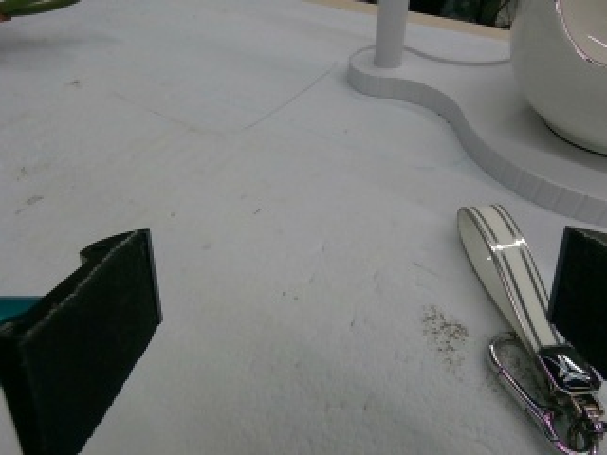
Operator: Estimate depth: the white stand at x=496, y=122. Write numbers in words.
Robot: Twenty-four centimetres
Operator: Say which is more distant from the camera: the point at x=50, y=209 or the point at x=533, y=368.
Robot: The point at x=50, y=209
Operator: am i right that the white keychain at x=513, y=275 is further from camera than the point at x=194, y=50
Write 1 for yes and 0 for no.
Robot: 0
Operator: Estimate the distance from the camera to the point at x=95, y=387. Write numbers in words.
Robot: Seven centimetres
